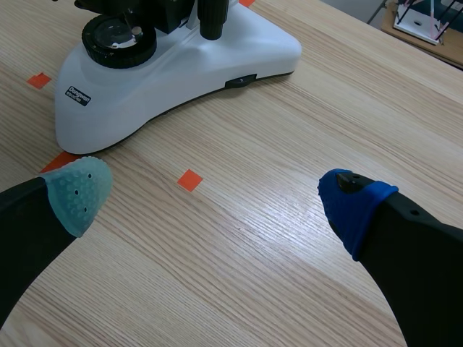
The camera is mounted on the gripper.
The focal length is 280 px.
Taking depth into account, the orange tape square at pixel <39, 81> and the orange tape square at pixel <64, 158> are 4.4 inches apart.
